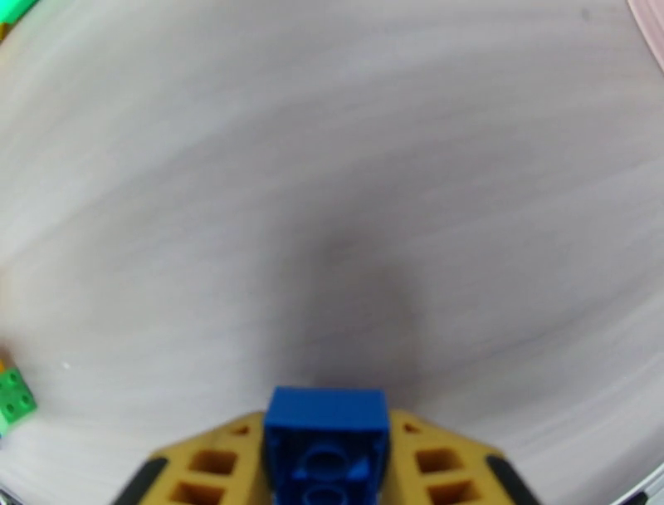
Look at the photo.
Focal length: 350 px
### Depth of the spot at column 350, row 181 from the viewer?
roughly 10.0cm

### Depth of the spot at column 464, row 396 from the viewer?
roughly 10.4cm

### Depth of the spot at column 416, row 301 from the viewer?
roughly 10.2cm

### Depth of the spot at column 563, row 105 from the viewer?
roughly 8.8cm

